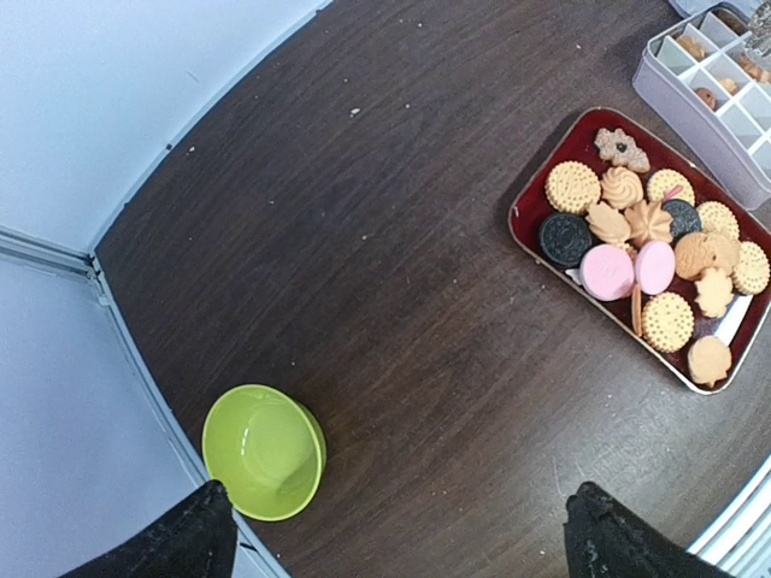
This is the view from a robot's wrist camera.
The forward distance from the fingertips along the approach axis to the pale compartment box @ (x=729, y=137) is 0.223 m.
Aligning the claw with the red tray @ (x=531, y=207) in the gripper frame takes 0.110 m right and 0.026 m up.
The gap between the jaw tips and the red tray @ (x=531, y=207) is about 0.288 m.
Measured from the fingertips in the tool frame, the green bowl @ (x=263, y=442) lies 0.122 m left, 0.166 m down and 0.189 m forward.
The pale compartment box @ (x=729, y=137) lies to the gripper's right.
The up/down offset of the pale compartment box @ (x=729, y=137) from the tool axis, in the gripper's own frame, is 0.113 m up.
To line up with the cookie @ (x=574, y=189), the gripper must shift right.
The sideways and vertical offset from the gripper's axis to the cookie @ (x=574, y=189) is 0.145 m right and 0.045 m up.
